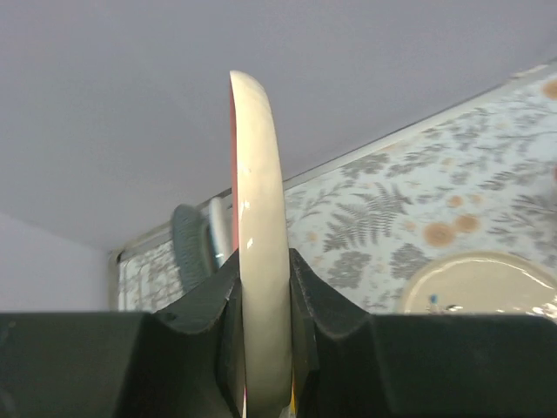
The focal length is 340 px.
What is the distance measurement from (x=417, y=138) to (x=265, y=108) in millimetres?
517

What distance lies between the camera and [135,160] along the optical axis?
546 millimetres

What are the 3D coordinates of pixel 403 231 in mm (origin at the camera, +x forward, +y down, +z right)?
(516, 29, 199)

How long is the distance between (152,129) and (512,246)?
52.5cm

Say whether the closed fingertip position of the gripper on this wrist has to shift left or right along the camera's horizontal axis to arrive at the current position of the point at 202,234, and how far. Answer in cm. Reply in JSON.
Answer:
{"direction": "left", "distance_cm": 8.5}

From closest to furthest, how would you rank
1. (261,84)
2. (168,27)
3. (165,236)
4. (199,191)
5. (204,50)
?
(168,27) < (204,50) < (261,84) < (199,191) < (165,236)

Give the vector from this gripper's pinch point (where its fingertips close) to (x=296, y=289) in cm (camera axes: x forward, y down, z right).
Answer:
(-5.4, 0.4, 0.8)

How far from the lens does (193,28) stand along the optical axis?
393 mm

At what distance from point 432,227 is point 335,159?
8.27 inches

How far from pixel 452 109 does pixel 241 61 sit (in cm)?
37.0

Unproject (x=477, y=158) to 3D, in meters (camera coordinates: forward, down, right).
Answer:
(0.516, -0.082, 0.314)

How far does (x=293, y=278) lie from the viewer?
0.104 m

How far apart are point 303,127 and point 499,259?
0.341 metres

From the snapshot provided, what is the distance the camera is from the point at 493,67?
0.539 meters

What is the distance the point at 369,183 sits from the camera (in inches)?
22.58

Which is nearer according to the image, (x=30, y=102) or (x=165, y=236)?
(x=30, y=102)

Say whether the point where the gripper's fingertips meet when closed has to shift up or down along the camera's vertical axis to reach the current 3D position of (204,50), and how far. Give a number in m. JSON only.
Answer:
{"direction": "up", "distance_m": 0.216}

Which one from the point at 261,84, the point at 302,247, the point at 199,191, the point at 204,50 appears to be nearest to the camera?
the point at 204,50

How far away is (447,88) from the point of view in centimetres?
55.4

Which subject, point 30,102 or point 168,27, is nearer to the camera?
point 168,27

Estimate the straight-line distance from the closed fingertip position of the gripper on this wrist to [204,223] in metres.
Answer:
0.315

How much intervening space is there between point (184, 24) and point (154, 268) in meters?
0.465

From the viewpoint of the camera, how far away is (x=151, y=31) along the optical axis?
386 mm

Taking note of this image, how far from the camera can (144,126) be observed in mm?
494

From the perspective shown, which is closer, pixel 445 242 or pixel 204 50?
pixel 204 50

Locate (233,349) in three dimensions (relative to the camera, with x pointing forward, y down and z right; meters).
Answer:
(0.075, 0.030, -0.008)

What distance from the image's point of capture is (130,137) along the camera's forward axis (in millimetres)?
505
